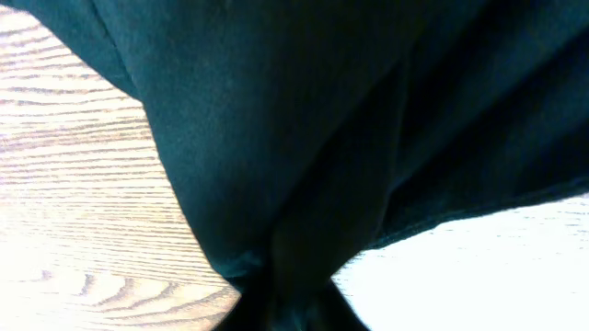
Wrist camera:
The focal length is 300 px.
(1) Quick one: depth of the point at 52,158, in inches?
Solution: 5.2
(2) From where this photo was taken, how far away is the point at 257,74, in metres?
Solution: 0.080
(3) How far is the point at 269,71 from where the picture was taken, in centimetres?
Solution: 7.9
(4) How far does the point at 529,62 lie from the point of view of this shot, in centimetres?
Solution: 6.9
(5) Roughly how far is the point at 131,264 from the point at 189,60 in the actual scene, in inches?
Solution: 5.0
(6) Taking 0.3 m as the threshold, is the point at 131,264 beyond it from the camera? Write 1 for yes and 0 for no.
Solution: 0
